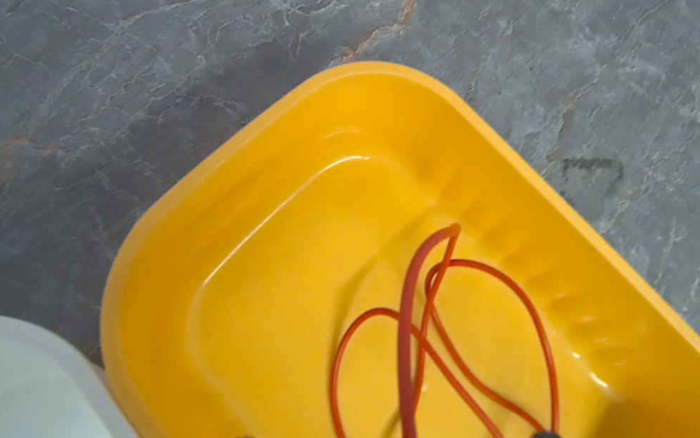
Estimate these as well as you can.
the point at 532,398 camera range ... 0.233 m
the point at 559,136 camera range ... 0.279 m
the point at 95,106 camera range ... 0.251 m
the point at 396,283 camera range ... 0.240 m
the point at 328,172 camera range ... 0.247 m
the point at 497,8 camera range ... 0.298 m
